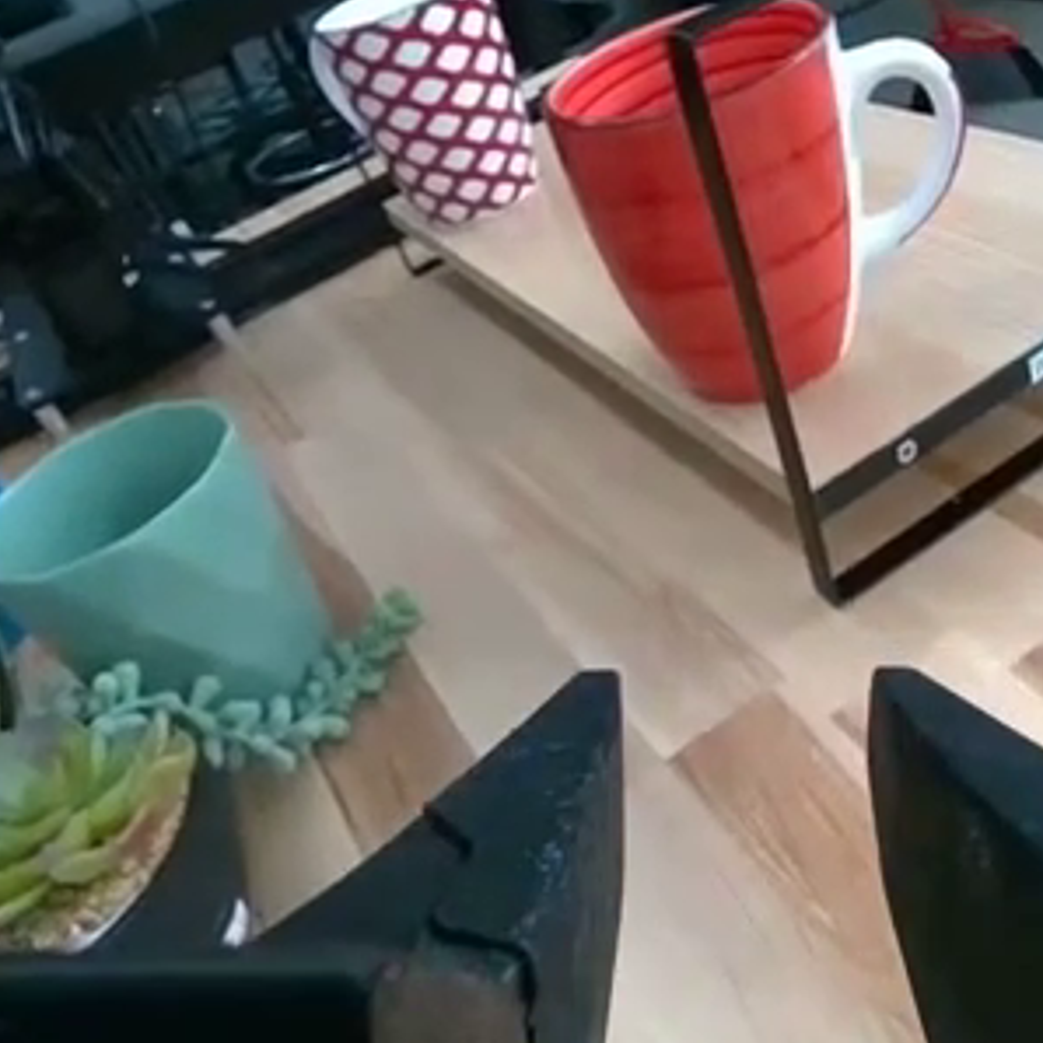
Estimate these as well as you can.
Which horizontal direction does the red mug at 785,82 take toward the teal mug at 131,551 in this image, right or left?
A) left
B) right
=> A
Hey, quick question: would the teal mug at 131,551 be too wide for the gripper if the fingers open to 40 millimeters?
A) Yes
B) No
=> A
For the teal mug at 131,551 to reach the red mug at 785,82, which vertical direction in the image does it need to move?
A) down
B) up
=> B
